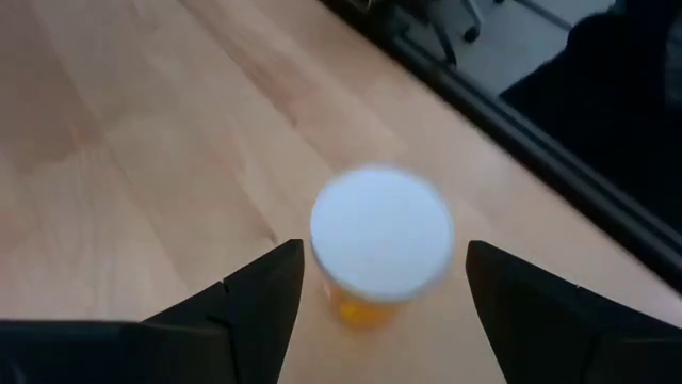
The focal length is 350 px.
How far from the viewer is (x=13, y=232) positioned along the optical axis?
0.547ft

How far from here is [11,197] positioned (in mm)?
176

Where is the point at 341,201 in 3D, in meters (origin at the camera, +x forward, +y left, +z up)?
(0.109, 0.001, -0.002)

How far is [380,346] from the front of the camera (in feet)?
0.491

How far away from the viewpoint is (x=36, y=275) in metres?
0.157

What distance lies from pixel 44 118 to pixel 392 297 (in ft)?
0.762

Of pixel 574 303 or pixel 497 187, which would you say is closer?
pixel 574 303

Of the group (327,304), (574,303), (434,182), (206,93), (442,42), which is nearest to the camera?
(574,303)

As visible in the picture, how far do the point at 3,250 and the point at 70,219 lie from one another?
0.096 ft

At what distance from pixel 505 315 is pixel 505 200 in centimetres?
12.6

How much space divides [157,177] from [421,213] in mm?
150

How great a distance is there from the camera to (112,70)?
0.226m

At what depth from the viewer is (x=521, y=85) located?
0.241 metres

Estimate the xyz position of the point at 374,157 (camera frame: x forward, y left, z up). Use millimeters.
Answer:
(202, -18, 22)

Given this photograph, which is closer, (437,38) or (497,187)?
(497,187)

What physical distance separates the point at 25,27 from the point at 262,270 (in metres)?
0.298

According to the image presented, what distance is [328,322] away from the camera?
15.3cm

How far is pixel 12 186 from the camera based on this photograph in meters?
0.179

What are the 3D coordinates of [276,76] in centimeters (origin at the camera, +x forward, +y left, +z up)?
(23.2, 4.5, 8.0)

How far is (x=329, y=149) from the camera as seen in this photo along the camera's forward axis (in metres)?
0.203

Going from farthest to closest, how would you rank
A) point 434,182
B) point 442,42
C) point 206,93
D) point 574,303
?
1. point 442,42
2. point 206,93
3. point 434,182
4. point 574,303

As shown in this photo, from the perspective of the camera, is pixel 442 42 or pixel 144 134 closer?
pixel 144 134

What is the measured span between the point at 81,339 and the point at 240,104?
200 mm
